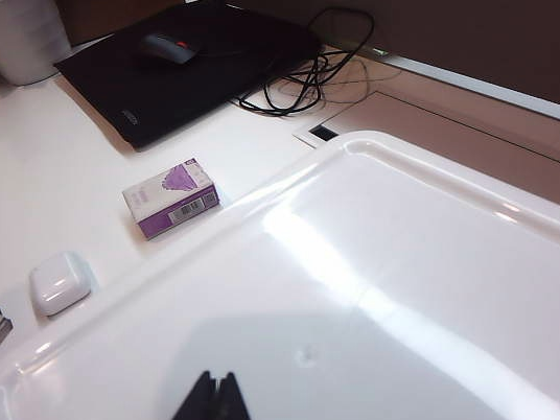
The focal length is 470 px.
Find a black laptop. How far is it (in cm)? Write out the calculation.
Pixel: (185, 74)
Edges: (94, 109), (268, 16)
Span in pixels = sqrt((268 - 94)**2 + (109 - 16)**2) = 197 px
Physical span ~ 27.7 cm
Distance = focal length * physical span / span in pixels = 470 * 27.7 / 197 = 66.1 cm
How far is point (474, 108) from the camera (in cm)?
44.6
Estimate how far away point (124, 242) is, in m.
0.43
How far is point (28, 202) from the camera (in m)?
0.52
